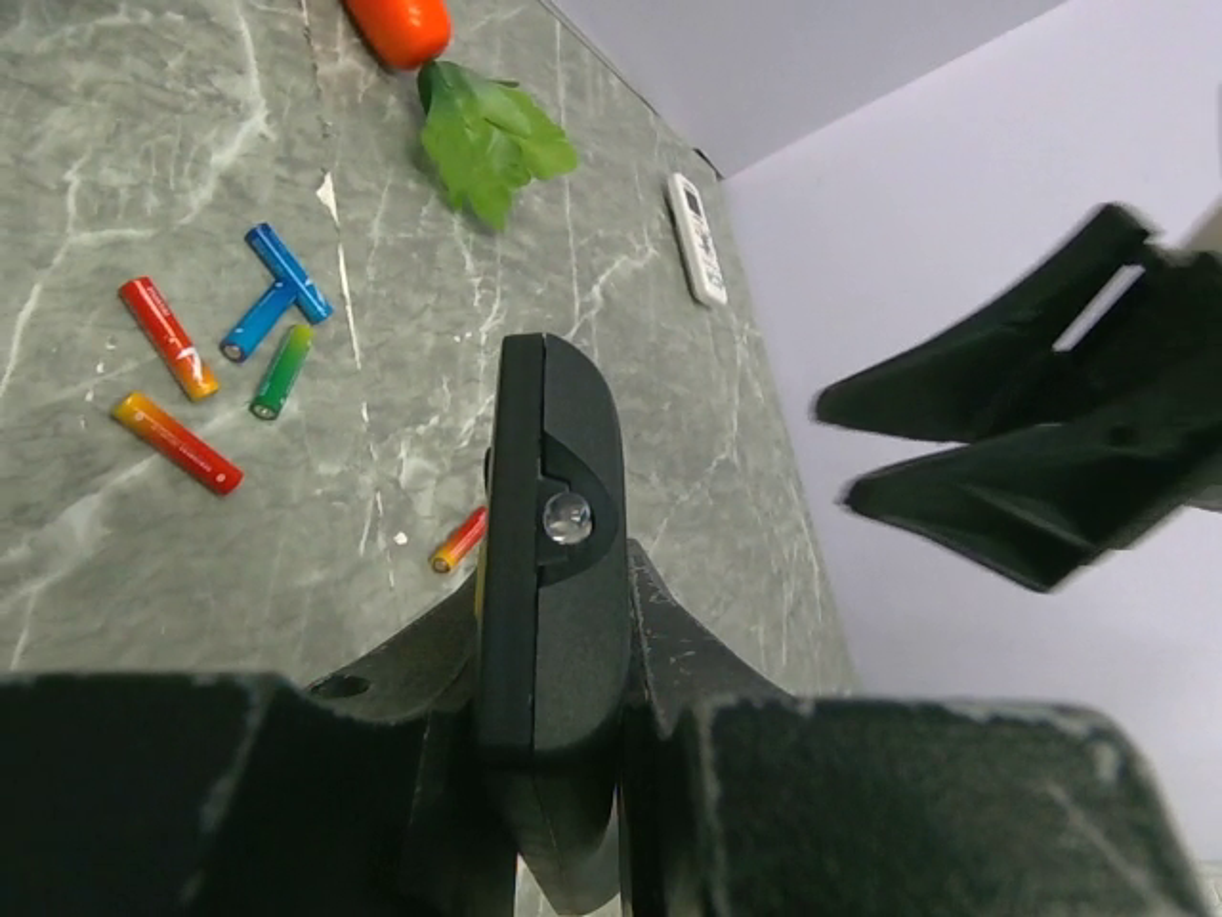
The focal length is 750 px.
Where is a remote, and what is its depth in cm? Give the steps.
Position in the image: (701, 266)
Edge pixels: (677, 175), (712, 304)
Span in the image = √((712 − 677)² + (304 − 175)²) = 134 px
Physical span ≈ 13.2 cm
Distance = focal length × physical span ÷ span in the image = 750 × 13.2 ÷ 134 = 73.9 cm
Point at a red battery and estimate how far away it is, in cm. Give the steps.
Position in the image: (159, 323)
Edge pixels: (131, 281), (207, 396)
Span in the image = √((207 − 131)² + (396 − 281)²) = 138 px
Physical span ≈ 4.4 cm
Distance = focal length × physical span ÷ span in the image = 750 × 4.4 ÷ 138 = 23.9 cm
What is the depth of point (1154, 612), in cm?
69.1
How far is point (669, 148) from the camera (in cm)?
78.8
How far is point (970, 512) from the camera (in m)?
0.246
